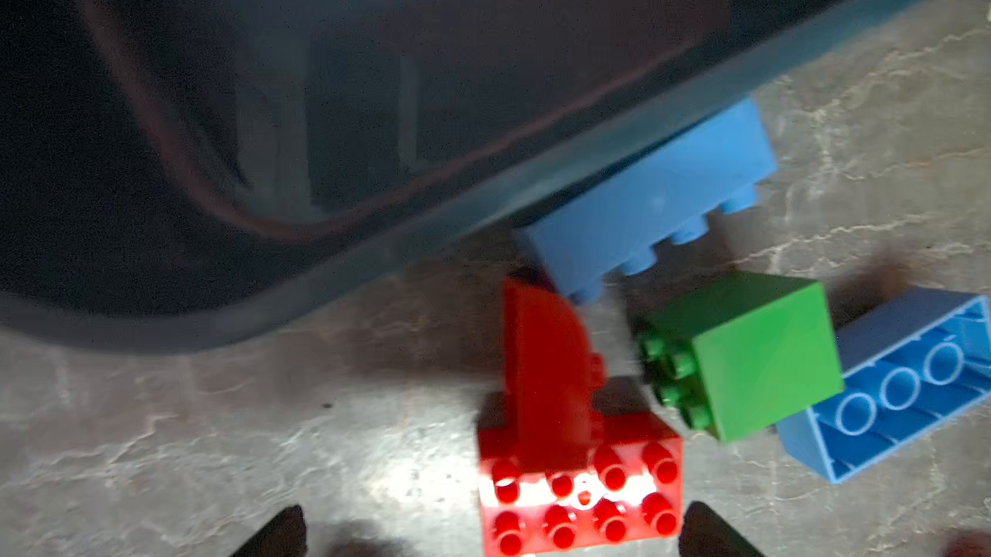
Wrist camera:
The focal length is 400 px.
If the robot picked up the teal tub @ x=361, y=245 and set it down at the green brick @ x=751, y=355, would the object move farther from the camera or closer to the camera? Farther
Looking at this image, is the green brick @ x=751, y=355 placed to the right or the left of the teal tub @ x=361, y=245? Right
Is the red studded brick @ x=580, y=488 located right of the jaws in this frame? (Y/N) Y
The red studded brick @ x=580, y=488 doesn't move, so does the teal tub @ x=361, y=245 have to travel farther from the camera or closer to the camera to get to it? Farther
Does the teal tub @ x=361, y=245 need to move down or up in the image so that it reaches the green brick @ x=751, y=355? Down
